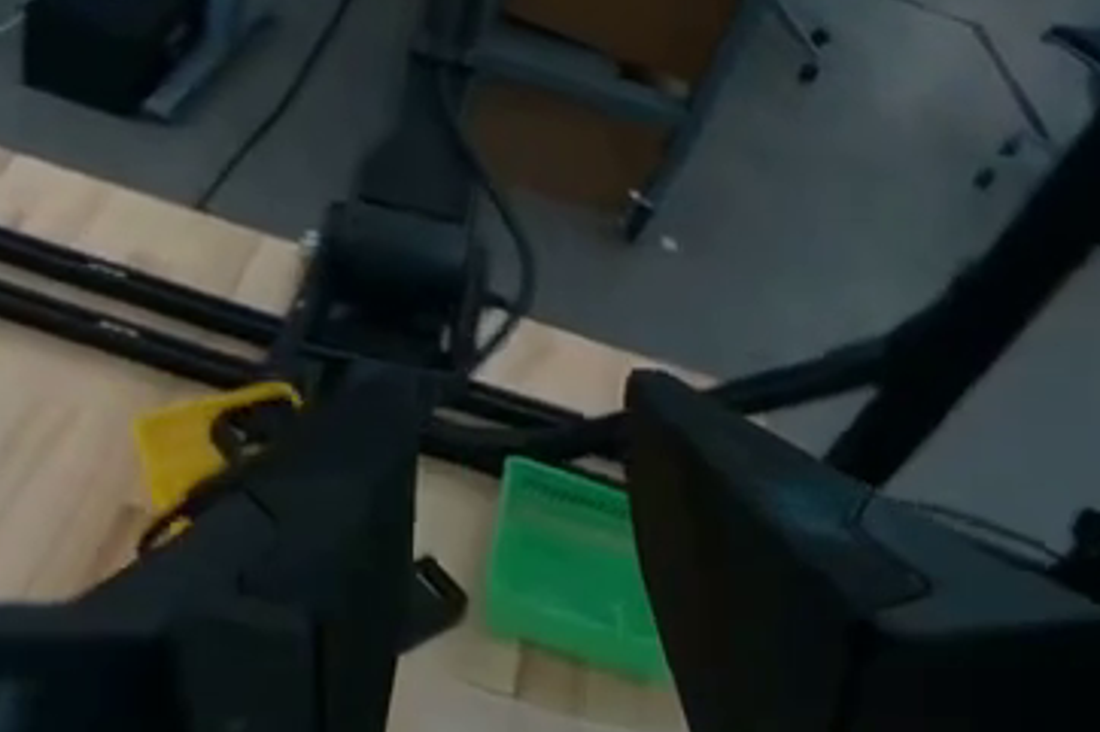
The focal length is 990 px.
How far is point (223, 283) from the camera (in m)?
0.825
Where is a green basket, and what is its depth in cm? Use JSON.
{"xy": [563, 572], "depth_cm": 69.1}
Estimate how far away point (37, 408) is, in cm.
68.2
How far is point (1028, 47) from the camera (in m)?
4.457
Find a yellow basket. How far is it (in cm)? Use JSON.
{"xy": [171, 429], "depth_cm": 64.2}
